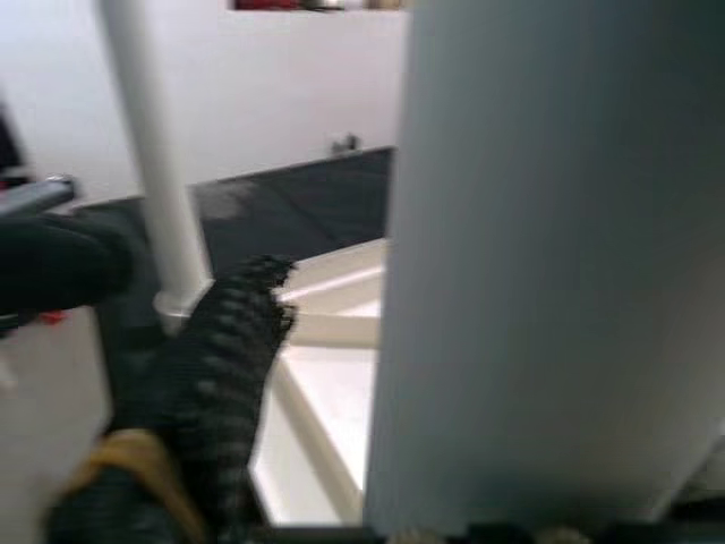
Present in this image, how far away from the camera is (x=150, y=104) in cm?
35.2

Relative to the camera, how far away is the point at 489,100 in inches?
2.36

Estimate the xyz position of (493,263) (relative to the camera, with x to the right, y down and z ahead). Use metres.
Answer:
(0.018, 0.000, 0.062)

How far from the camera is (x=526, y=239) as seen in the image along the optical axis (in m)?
0.063

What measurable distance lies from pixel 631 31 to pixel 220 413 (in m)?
0.078

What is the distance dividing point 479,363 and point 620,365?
0.019 m

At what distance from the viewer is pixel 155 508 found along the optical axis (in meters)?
0.064

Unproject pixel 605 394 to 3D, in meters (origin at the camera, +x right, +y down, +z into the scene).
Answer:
(0.034, 0.018, 0.064)

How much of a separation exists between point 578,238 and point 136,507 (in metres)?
0.071

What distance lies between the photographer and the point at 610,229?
0.060m

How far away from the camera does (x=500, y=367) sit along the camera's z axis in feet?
0.218

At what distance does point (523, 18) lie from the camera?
5.5 centimetres

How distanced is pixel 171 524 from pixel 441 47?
7.6cm

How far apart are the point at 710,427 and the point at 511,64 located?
0.203 ft

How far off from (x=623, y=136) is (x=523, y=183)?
13 mm

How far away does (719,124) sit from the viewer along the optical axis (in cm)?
5.4

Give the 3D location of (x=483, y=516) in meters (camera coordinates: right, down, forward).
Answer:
(0.019, 0.039, 0.072)

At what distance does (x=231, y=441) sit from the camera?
0.246 feet
